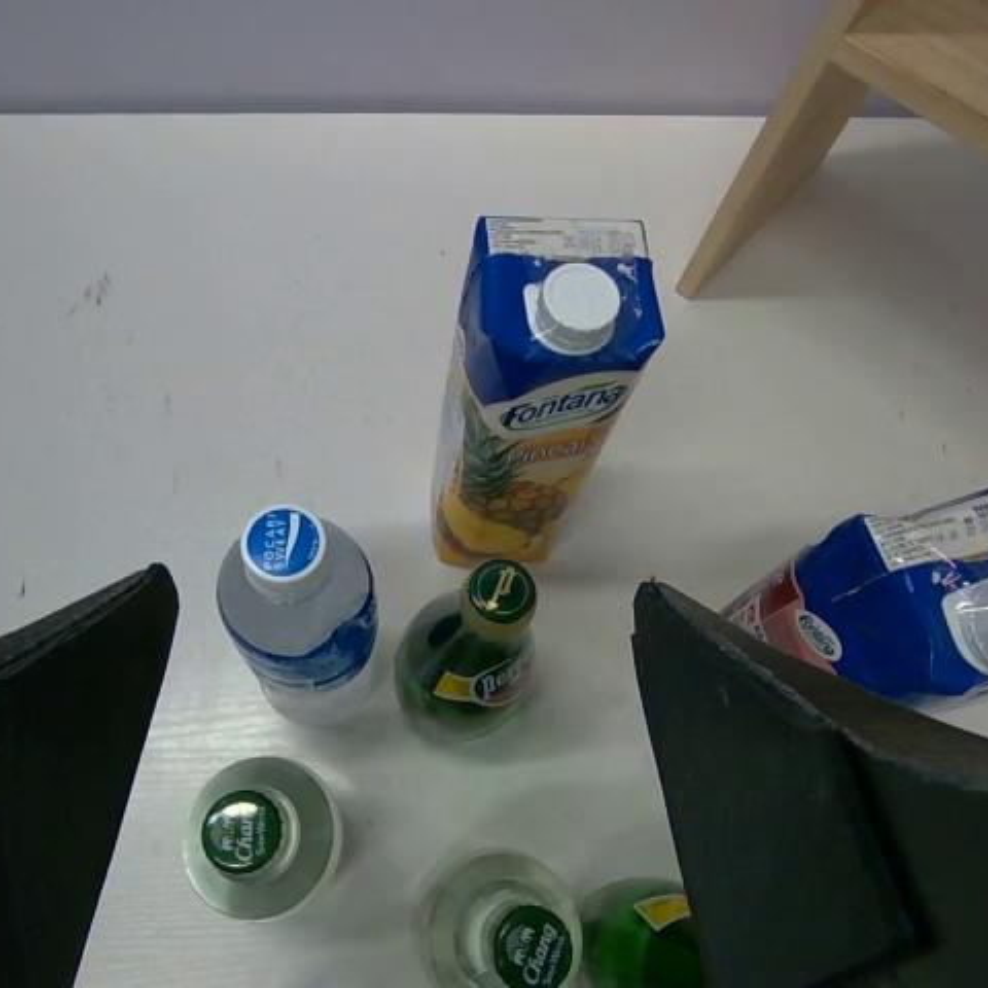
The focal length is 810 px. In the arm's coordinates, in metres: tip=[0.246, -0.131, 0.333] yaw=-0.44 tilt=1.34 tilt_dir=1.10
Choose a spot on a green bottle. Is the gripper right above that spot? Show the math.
Green bottle: pixel (466, 649)
Where the gripper would land: (356, 790)
Error right in the picture: about 0.039 m
Error up in the picture: about 0.041 m
Picture right, in the arm's axes = (cos(yaw), sin(yaw)) = (cos(-0.44), sin(-0.44)) = (0.905, -0.426)
Picture up, in the arm's axes = (-sin(yaw), cos(yaw)) = (0.426, 0.905)
Move = error right * picture right + error up * picture up = 0.039 * (0.905, -0.426) + 0.041 * (0.426, 0.905) = (0.053, 0.020) m
New position = tip + move = (0.246, -0.131) + (0.053, 0.020) = (0.299, -0.111) m
Length of the move = sqrt(0.053^2 + 0.020^2) = 0.057 m
Lined up (within 0.02 m)? 0.057 >= 0.02, so no
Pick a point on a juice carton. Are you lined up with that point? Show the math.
Juice carton: pixel (556, 334)
Where the gripper would land: (356, 790)
Error right in the picture: about 0.060 m
Error up in the picture: about 0.133 m
Picture right, in the arm's axes = (cos(yaw), sin(yaw)) = (cos(-0.44), sin(-0.44)) = (0.905, -0.426)
Picture up, in the arm's axes = (-sin(yaw), cos(yaw)) = (0.426, 0.905)
Move = error right * picture right + error up * picture up = 0.060 * (0.905, -0.426) + 0.133 * (0.426, 0.905) = (0.111, 0.095) m
New position = tip + move = (0.246, -0.131) + (0.111, 0.095) = (0.357, -0.036) m
Length of the move = sqrt(0.111^2 + 0.095^2) = 0.146 m
Lined up (within 0.02 m)? 0.146 >= 0.02, so no
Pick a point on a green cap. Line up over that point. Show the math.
Green cap: pixel (530, 945)
Where the gripper would land: (356, 790)
Error right in the picture: about 0.057 m
Error up in the picture: about -0.066 m
Picture right, in the arm's axes = (cos(yaw), sin(yaw)) = (cos(-0.44), sin(-0.44)) = (0.905, -0.426)
Picture up, in the arm's axes = (-sin(yaw), cos(yaw)) = (0.426, 0.905)
Move = error right * picture right + error up * picture up = 0.057 * (0.905, -0.426) + (-0.066) * (0.426, 0.905) = (0.023, -0.084) m
New position = tip + move = (0.246, -0.131) + (0.023, -0.084) = (0.269, -0.215) m
Length of the move = sqrt(0.023^2 + (-0.084)^2) = 0.087 m
Already lined up (within 0.02 m)? 0.087 >= 0.02, so no
